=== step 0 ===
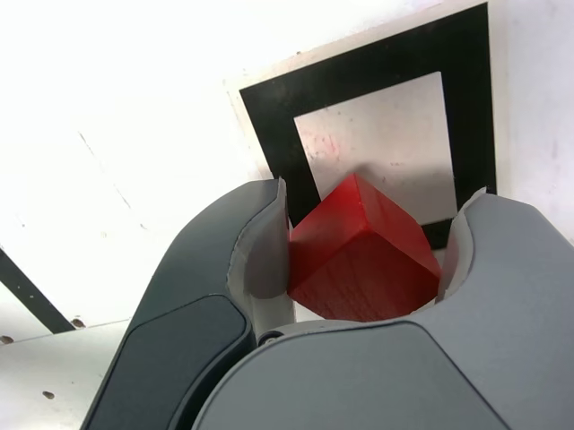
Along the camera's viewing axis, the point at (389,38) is 0.132 metres out.
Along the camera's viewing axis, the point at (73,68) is 0.147 metres out.
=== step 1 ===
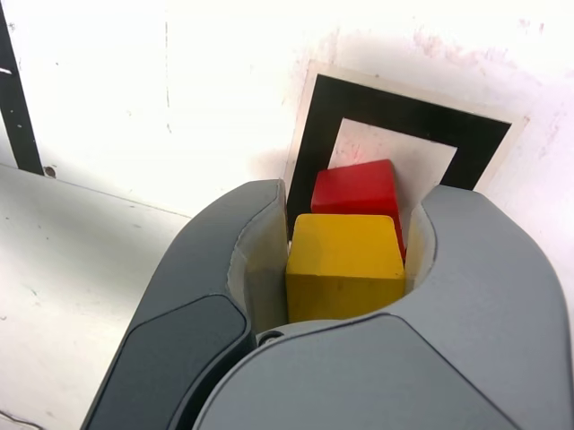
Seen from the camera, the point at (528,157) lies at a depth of 0.175 metres.
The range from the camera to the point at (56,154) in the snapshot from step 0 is 0.169 metres.
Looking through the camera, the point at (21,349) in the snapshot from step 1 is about 0.386 metres away.
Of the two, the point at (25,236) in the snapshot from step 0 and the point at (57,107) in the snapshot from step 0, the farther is the point at (25,236) in the snapshot from step 0.
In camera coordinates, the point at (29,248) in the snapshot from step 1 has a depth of 0.288 metres.
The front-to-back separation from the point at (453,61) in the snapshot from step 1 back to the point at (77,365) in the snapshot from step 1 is 0.223 metres.
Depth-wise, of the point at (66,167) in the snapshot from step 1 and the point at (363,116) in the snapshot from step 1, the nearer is the point at (363,116) in the snapshot from step 1.
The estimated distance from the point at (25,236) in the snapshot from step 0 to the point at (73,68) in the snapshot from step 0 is 0.107 metres.
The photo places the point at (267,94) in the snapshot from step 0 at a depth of 0.147 metres.
